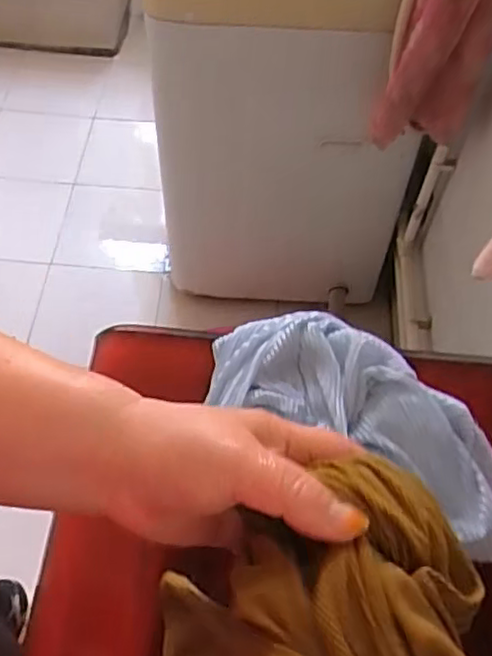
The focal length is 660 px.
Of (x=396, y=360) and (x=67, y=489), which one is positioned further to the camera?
(x=396, y=360)

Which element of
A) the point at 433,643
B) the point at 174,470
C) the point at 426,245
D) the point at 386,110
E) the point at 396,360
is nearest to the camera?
the point at 433,643

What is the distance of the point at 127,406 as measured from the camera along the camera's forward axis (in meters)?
0.319

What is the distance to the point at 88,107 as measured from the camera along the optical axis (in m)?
2.063

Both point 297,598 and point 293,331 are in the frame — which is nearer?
point 297,598

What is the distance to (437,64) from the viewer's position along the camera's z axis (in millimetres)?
902

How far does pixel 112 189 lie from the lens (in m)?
1.854

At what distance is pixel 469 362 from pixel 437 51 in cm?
46.7

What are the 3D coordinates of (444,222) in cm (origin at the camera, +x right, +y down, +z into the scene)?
(37.7, -20.2, 126.9)

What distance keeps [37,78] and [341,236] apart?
128.4 centimetres

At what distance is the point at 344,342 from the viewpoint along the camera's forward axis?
618 mm

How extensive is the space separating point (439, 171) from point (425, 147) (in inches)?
1.95

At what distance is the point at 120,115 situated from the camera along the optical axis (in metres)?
2.021

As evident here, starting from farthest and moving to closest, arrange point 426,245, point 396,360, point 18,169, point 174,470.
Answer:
1. point 18,169
2. point 426,245
3. point 396,360
4. point 174,470

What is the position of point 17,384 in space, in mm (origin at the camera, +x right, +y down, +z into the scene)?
(-109, 27, 313)

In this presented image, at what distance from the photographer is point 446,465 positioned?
56.7 centimetres

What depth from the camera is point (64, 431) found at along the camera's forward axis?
12.09 inches

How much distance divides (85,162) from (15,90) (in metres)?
0.370

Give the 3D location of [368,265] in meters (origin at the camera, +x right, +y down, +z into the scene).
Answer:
(0.275, -0.143, 1.500)

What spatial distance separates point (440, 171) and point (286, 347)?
0.709 metres

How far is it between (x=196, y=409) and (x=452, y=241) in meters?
1.074

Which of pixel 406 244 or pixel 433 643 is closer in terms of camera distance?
pixel 433 643

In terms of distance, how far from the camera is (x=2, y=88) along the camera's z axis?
2104mm
